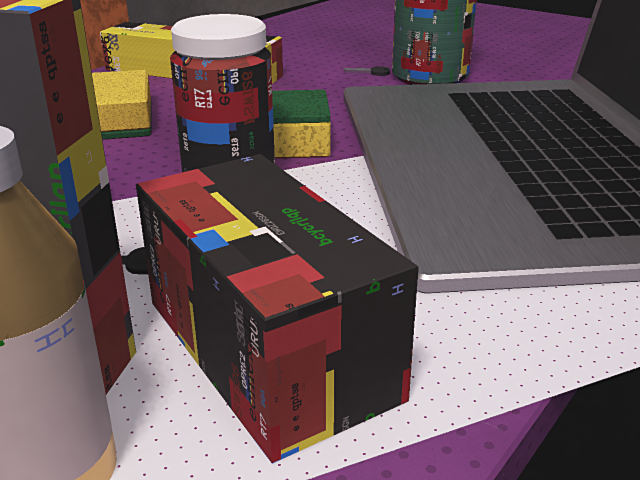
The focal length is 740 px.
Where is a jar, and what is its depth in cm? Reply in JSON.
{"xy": [222, 89], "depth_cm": 46.2}
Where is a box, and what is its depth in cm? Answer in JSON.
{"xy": [279, 300], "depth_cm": 27.4}
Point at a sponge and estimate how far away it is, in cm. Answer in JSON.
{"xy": [123, 103], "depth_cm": 59.3}
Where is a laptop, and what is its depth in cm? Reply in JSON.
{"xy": [515, 169], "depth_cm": 51.8}
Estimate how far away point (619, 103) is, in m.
0.611
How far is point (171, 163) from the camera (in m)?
0.562
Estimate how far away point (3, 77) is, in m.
0.264
